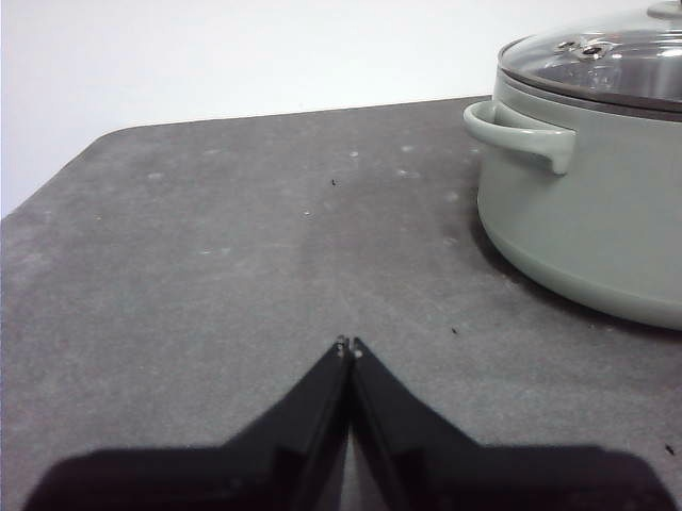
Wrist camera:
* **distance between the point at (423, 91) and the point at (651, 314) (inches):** 23
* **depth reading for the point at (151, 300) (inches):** 14
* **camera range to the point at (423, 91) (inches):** 31
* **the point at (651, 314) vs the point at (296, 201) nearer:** point at (651, 314)
